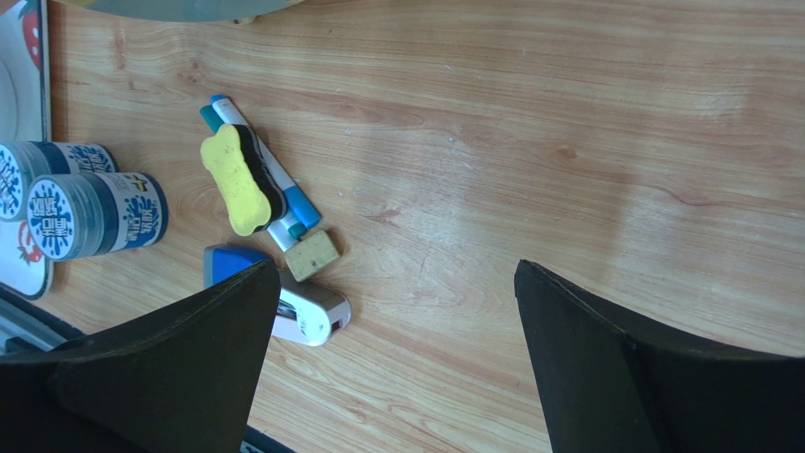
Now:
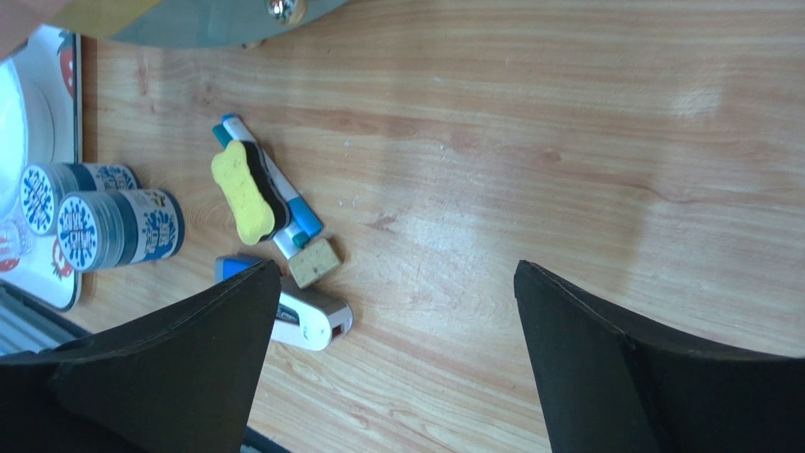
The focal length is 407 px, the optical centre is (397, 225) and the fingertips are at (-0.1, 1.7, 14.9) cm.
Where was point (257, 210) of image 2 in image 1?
[251, 200]
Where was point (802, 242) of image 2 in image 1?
out of view
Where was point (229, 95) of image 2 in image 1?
[218, 74]
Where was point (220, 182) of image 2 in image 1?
[210, 169]
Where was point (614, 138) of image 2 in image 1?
[633, 137]
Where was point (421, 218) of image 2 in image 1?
[427, 212]
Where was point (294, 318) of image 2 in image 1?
[290, 312]
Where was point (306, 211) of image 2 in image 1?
[303, 201]
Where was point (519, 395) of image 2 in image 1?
[523, 392]
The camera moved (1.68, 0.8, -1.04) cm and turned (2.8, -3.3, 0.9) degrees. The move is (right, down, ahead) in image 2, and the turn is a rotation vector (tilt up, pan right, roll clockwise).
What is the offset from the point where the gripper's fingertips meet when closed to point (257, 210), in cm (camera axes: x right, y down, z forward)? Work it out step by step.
Same point in image 1: (251, 200)
Lens distortion: small
Corrected for the turn = (251, 200) rotated by (-2.8, 3.3, -0.9) degrees = (277, 222)
Parallax in x = 277 − 257 = 20 px
Pixels from centre = 277 − 397 = -120 px
Depth = (focal length × move right − pixels from centre × move ahead) ÷ parallax = (407 × 1.68 − (-120) × (-1.04)) ÷ 20 = (683.76 − 124.8) ÷ 20 = 558.96 ÷ 20 = 27.9 cm
Right of the camera = (x − centre x) × depth ÷ focal length = (257 − 397) × 27.9 ÷ 407 = -9.6 cm
Down from the camera = (y − centre y) × depth ÷ focal length = (210 − 225) × 27.9 ÷ 407 = -1.0 cm
From the fingertips = (right, down, depth) − fingertips = (-9.6, -1.0, 27.9) − (-0.1, 1.7, 14.9) = (-9.5, -2.7, 13.0) cm
Between the fingers? no
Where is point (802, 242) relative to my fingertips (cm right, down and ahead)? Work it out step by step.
Same point in image 1: out of view, so can't triangulate
Depth ≈ 17.4 cm
Right of the camera ≈ 17.5 cm
Down from the camera ≈ 0.8 cm
From the fingertips = (right, down, depth) − fingertips = (17.5, 0.8, 17.4) − (-0.1, 1.7, 14.9) = (17.6, -0.9, 2.5) cm
Between the fingers? no
